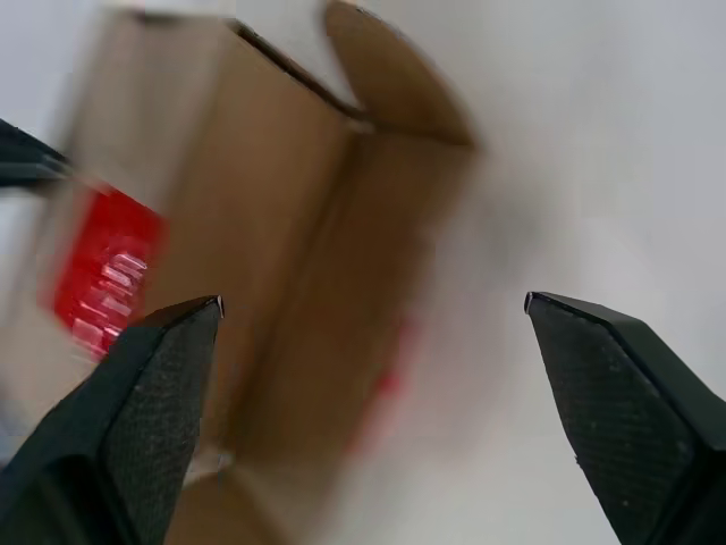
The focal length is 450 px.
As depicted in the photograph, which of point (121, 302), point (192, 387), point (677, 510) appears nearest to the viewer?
point (677, 510)

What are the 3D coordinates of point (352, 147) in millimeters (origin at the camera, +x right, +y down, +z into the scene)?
(-2, -48, 172)

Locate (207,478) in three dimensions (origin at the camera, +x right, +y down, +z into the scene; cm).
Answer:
(-6.1, 8.3, 18.0)

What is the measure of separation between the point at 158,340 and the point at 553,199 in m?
0.116

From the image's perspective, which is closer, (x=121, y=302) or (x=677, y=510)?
(x=677, y=510)

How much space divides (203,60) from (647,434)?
0.132 meters

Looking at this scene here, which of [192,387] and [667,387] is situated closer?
[667,387]

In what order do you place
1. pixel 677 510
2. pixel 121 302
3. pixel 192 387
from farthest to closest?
pixel 121 302 → pixel 192 387 → pixel 677 510

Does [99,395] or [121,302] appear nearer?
[99,395]

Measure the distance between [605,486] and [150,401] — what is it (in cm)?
7.4

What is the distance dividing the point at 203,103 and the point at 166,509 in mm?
100

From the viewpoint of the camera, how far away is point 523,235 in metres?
0.136

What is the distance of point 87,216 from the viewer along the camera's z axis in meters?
0.148

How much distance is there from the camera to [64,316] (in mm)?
149

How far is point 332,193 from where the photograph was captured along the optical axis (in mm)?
175

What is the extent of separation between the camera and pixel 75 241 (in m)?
0.150

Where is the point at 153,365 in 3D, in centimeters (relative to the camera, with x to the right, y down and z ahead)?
(-3.1, 1.4, 6.8)

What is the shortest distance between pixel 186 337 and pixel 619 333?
7.4 cm

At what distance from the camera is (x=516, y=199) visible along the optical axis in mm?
139

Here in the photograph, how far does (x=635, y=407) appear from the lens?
0.217 ft

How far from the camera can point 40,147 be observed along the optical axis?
160 mm

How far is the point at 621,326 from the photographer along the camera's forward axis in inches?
2.89

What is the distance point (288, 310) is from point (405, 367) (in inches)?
2.26
